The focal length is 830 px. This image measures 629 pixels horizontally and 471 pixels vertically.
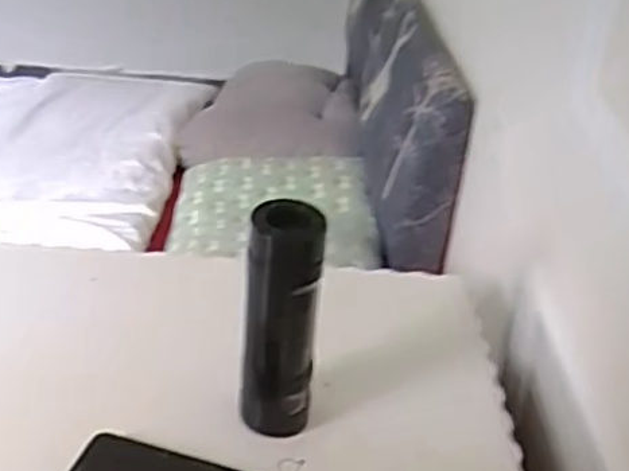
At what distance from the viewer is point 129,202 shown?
1.689 meters

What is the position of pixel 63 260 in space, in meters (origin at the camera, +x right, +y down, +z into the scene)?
(-0.314, 0.032, 1.021)

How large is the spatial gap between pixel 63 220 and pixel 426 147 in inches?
28.55

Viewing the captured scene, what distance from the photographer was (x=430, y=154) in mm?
1335

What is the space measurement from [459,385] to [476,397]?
0.89 inches

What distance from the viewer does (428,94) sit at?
4.671 ft

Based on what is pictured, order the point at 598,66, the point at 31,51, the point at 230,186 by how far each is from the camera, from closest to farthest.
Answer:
the point at 598,66, the point at 230,186, the point at 31,51

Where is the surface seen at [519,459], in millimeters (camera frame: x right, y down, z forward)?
(180, 198, 767)

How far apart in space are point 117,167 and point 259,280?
119.5cm

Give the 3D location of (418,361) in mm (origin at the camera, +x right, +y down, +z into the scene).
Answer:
(106, 130, 879)

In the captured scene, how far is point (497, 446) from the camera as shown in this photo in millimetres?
774

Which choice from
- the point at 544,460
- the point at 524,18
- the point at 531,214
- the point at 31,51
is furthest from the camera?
the point at 31,51

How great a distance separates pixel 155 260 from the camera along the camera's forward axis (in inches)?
40.56

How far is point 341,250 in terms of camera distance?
4.704 ft

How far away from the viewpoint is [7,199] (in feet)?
5.273

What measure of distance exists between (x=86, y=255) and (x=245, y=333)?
0.363 m

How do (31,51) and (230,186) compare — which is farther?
(31,51)

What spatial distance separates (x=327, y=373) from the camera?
834mm

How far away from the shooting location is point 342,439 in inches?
30.20

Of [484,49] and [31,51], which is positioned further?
[31,51]

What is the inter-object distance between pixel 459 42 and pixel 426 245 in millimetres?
322

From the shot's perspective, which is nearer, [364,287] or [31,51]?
[364,287]

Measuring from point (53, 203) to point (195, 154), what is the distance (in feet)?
1.453
